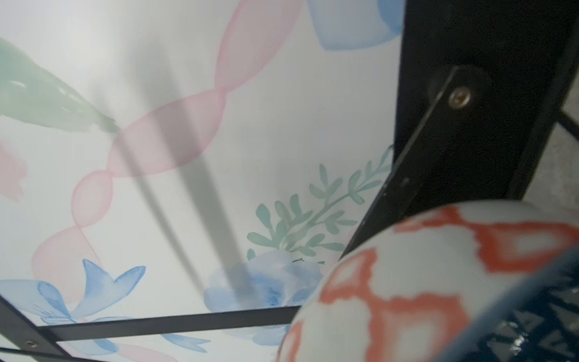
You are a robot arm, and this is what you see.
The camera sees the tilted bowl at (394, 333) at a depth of 5 centimetres.
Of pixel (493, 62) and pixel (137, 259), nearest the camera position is pixel (493, 62).
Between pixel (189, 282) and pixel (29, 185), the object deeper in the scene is pixel (189, 282).
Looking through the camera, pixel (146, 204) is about 24 centimetres away.
